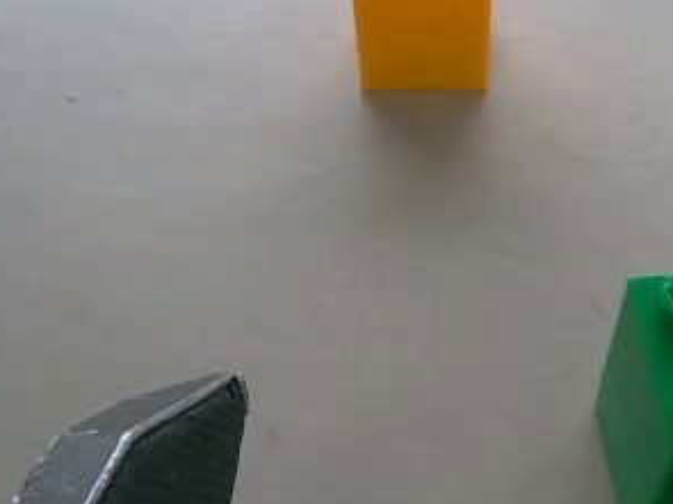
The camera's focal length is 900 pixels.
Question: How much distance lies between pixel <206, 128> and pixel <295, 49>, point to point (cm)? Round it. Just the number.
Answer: 3

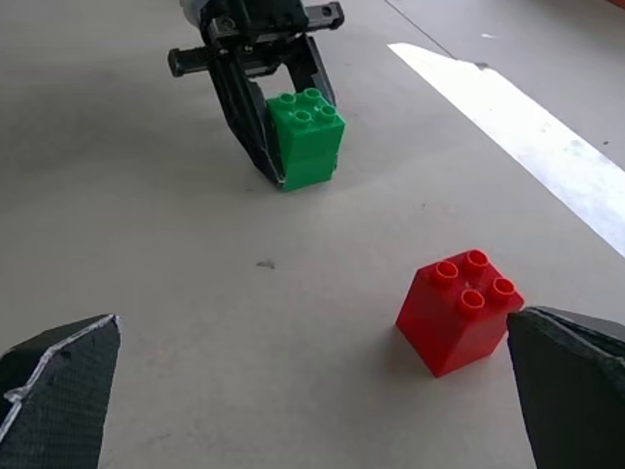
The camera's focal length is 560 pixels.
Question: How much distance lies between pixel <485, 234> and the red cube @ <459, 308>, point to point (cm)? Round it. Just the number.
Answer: 9

